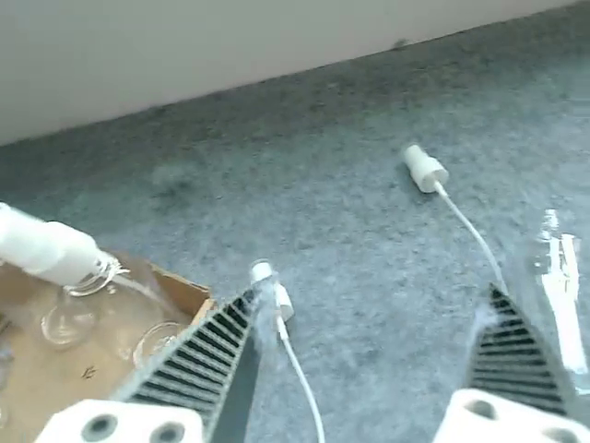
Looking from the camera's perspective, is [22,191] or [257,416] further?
[22,191]

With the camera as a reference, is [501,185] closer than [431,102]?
Yes

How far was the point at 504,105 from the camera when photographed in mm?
367

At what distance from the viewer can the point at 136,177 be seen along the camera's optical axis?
371mm

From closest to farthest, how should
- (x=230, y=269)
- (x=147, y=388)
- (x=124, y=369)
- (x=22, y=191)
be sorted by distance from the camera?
(x=147, y=388) → (x=124, y=369) → (x=230, y=269) → (x=22, y=191)

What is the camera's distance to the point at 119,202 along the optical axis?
0.35 meters

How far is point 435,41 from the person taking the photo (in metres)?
0.44

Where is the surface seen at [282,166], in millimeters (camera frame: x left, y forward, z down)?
(10, 356, -47)

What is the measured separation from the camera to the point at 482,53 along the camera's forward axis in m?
0.41

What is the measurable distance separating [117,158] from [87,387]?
21.2 cm

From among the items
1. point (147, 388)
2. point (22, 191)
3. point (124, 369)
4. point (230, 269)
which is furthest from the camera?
point (22, 191)

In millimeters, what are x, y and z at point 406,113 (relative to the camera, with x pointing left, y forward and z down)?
(-101, 377, -98)

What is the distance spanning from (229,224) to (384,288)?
0.13 metres

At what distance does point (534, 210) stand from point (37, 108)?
1.451 feet

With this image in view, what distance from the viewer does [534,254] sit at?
0.28m

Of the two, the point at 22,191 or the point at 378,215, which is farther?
the point at 22,191

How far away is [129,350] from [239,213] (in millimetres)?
125

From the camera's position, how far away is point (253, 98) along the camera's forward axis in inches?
16.54

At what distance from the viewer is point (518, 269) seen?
0.27 m

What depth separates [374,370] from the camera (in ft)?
0.80

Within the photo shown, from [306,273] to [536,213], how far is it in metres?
0.17

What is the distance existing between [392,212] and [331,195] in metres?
0.05

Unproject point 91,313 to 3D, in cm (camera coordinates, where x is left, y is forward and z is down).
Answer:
(13.8, 28.3, 6.3)
